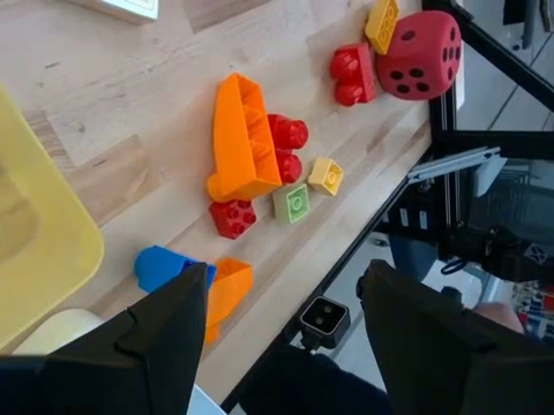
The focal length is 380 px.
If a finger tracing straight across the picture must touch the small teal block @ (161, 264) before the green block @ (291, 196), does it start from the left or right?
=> left
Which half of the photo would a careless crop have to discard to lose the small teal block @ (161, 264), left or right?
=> left
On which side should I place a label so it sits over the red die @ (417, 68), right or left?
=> right
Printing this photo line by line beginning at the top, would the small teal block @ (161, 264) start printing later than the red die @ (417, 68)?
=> yes
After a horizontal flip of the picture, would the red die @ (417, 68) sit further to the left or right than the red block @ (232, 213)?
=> left
